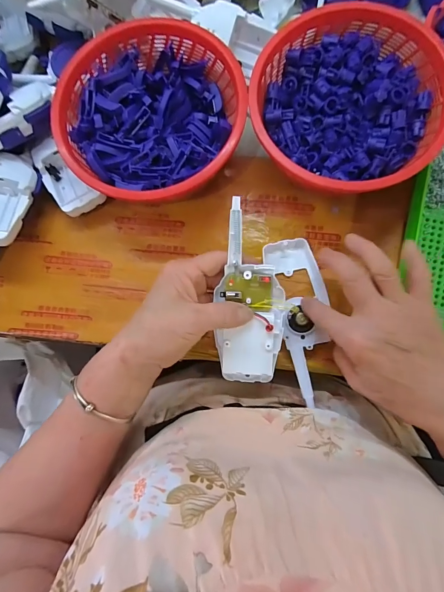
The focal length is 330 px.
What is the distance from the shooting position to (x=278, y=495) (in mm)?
207

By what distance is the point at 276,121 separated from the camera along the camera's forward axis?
32.2 cm

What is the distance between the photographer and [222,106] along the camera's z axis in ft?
1.13

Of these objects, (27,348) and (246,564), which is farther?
(27,348)

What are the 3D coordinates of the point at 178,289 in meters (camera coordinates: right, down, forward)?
(-0.035, -0.005, 0.266)

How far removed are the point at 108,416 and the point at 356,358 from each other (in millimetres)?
211

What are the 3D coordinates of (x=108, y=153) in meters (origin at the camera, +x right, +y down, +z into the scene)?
(-0.113, -0.143, 0.327)

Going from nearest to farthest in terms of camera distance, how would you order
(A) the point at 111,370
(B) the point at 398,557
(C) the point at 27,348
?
(B) the point at 398,557 → (A) the point at 111,370 → (C) the point at 27,348

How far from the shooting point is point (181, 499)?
0.20 m

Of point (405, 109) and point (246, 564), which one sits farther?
point (405, 109)

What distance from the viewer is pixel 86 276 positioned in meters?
0.37

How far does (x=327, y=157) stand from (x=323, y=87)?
0.218 feet

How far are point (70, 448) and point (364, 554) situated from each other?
8.74 inches

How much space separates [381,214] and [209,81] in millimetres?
229

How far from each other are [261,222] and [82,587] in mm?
323

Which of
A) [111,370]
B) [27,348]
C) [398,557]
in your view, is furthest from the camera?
[27,348]

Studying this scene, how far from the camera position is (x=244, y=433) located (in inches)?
10.82

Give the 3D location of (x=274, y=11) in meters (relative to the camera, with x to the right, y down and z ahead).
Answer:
(0.059, -0.323, 0.370)

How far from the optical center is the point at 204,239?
366 millimetres

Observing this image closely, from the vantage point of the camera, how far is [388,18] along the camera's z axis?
304mm

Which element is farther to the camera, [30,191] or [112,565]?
[30,191]

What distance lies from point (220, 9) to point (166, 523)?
1.449 ft

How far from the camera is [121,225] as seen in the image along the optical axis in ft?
1.23
